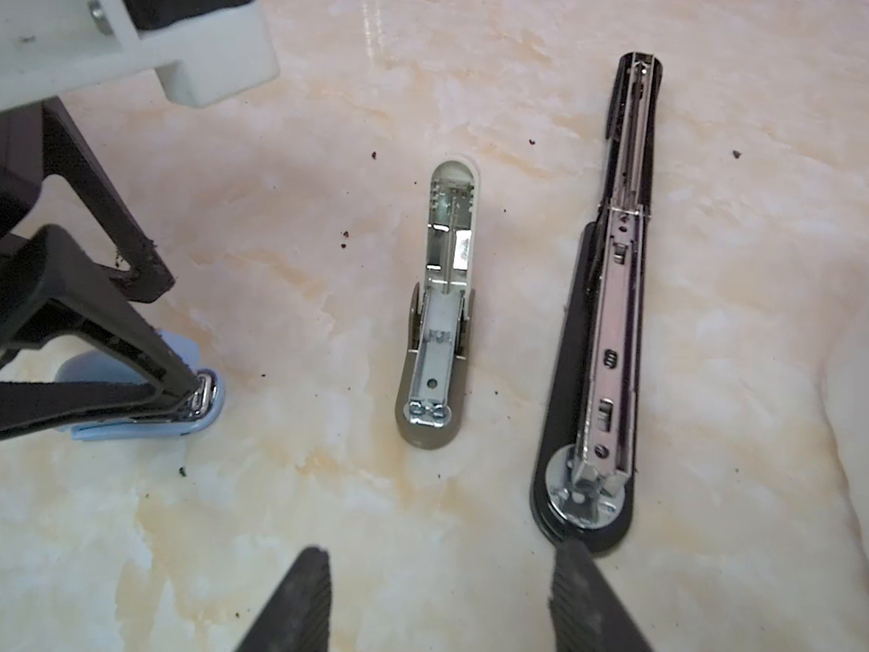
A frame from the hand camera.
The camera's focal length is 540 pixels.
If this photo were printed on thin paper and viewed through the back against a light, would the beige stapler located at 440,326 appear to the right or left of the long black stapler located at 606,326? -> right
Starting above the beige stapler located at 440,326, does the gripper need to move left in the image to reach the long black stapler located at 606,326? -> no
